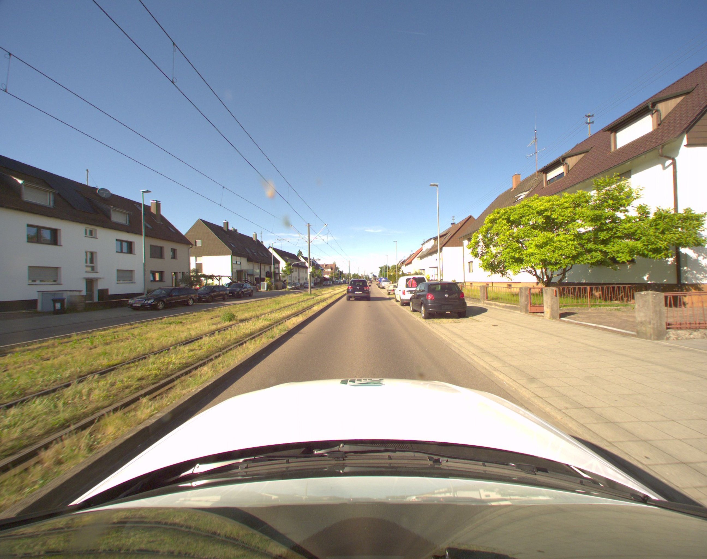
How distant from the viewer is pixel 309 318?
10.4 m

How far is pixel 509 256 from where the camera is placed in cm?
1191

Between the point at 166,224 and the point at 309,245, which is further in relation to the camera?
the point at 166,224

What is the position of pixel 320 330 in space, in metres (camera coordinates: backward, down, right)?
(-8.38, 1.63, -1.21)

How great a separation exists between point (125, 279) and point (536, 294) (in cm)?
3308

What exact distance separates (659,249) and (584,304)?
9.19ft

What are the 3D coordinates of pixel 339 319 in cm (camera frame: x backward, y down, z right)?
(-1065, 165, -76)

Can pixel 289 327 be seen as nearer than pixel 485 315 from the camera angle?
Yes

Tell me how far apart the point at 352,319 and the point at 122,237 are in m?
27.0

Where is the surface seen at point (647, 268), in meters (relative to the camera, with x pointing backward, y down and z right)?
(-11.17, -0.39, 12.22)

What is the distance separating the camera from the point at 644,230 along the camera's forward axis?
338 inches

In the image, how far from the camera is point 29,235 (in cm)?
1810

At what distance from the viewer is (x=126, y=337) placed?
7789 millimetres

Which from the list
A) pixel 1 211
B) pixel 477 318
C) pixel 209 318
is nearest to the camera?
pixel 477 318

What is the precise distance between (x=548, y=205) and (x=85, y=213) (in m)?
33.1

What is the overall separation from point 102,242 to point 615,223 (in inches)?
1350

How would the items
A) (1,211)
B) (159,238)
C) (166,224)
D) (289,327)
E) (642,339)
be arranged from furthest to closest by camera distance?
(166,224)
(159,238)
(1,211)
(289,327)
(642,339)

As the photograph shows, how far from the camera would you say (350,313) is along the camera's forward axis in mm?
12724

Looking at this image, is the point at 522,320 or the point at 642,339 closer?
the point at 642,339

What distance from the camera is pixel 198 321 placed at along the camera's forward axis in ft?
35.7

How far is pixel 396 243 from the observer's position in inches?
1987

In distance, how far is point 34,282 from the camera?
60.8 feet

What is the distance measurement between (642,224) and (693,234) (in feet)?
12.7
